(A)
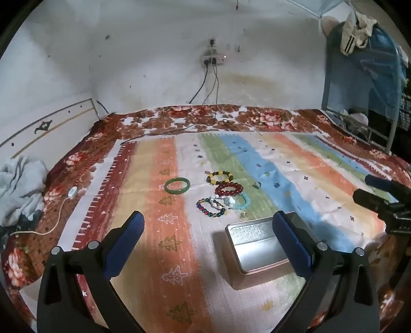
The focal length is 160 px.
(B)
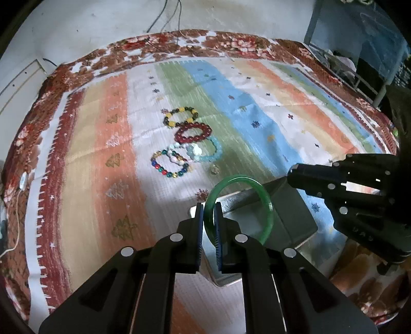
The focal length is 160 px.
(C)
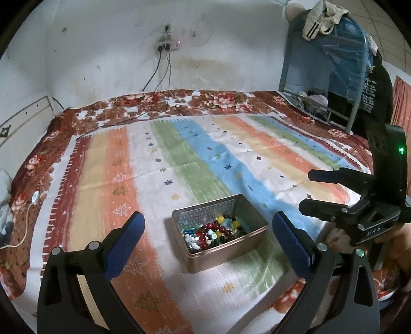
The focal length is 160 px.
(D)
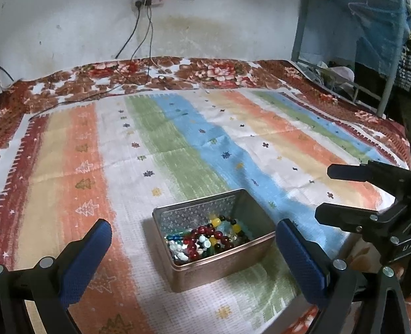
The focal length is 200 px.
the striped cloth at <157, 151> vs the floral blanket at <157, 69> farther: The floral blanket.
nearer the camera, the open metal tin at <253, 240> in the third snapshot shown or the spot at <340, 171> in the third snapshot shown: The spot at <340, 171> in the third snapshot shown.
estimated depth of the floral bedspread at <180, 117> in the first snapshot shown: 101.0 centimetres.
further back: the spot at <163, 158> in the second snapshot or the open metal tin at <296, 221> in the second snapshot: The spot at <163, 158> in the second snapshot.
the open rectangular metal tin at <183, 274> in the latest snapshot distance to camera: 19.1 centimetres.
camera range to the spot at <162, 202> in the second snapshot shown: 23.1 centimetres.
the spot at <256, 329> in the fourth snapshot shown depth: 19.8 centimetres.
